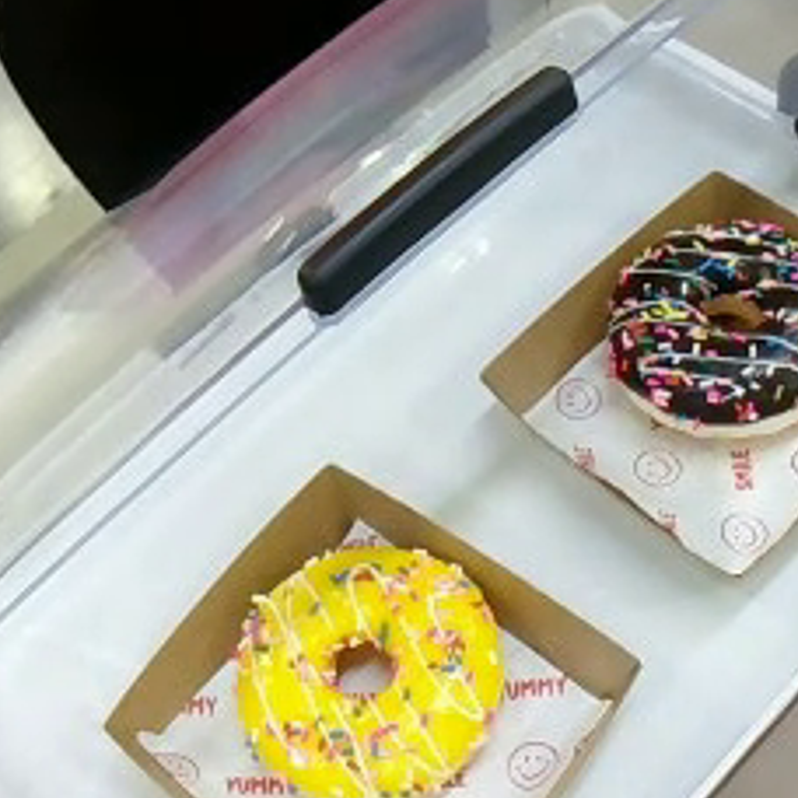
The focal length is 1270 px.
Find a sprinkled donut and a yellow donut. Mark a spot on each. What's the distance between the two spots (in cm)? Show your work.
Sprinkled donut: at (726, 334), depth: about 47.1 cm
Yellow donut: at (369, 600), depth: about 43.2 cm
Difference across the image: about 16.0 cm
Depth difference = 47.1 - 43.2 = 3.9 cm
Total distance = sqrt(difference across the image^2 + depth difference^2) = sqrt(16.0^2 + 3.9^2) = 16.5 cm
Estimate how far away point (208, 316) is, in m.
0.320
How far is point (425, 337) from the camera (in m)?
0.526
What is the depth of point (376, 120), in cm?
34.8
